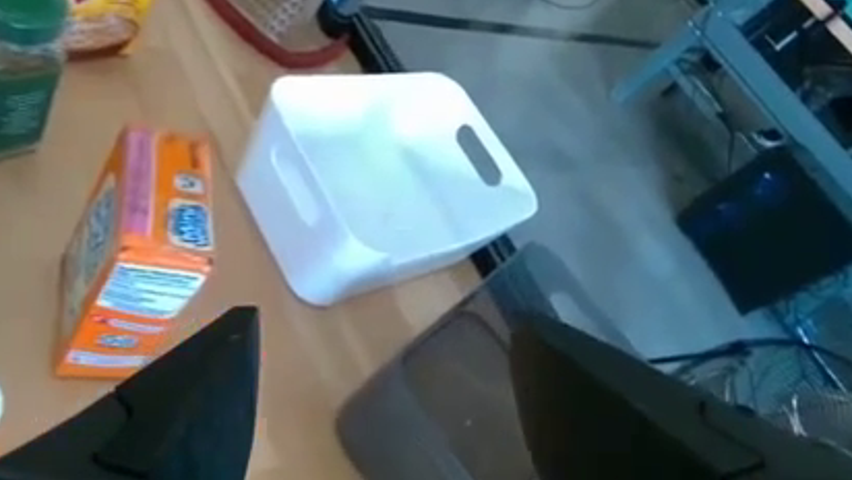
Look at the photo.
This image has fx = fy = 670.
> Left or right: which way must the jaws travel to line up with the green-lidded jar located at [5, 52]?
left
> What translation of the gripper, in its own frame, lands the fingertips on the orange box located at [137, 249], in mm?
left: 86 millimeters, down: 46 millimeters and forward: 146 millimeters
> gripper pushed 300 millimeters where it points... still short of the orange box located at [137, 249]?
no
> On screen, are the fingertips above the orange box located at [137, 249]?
no
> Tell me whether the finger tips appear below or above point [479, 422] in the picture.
above
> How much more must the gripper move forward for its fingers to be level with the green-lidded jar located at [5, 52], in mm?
approx. 240 millimeters
